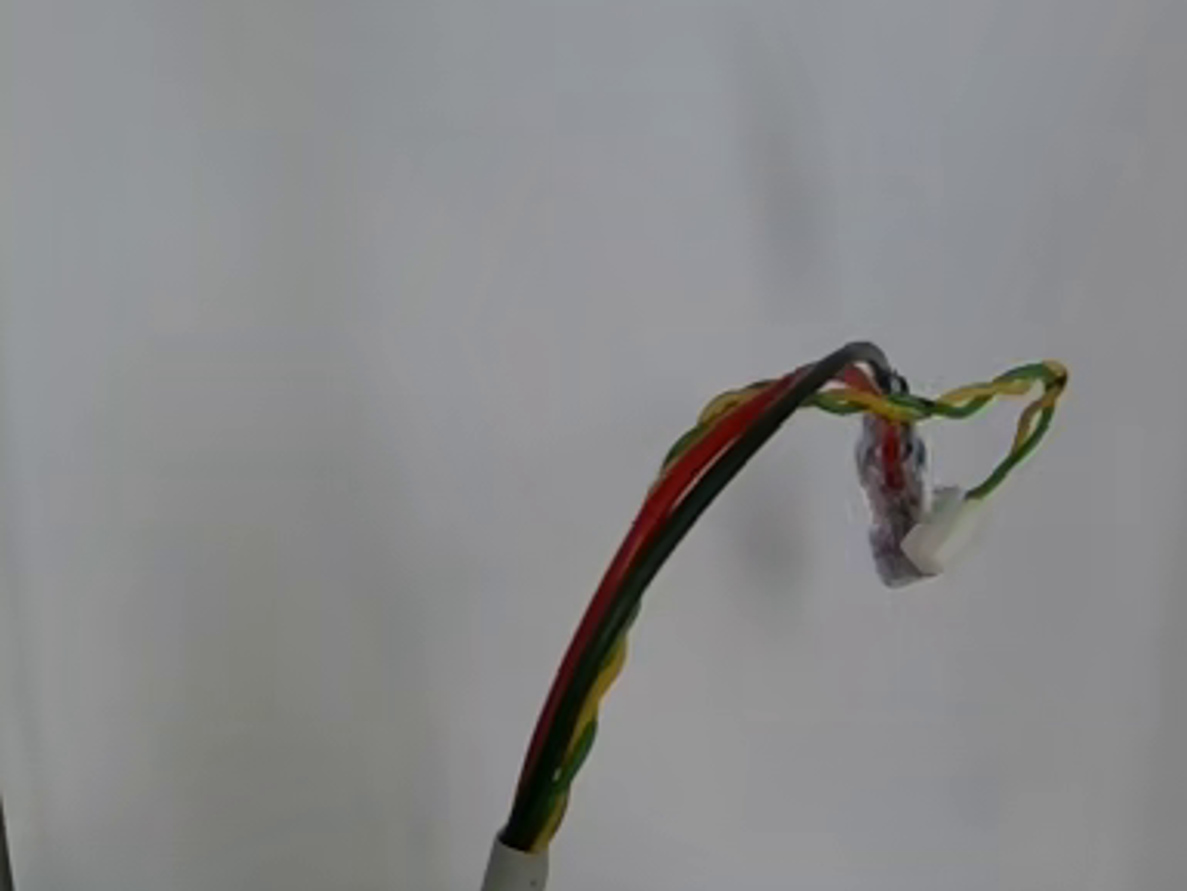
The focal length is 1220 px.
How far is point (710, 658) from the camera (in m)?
0.193
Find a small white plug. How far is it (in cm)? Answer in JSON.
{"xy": [948, 528], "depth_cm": 18.0}
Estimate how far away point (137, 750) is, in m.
0.206
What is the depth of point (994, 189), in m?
0.167
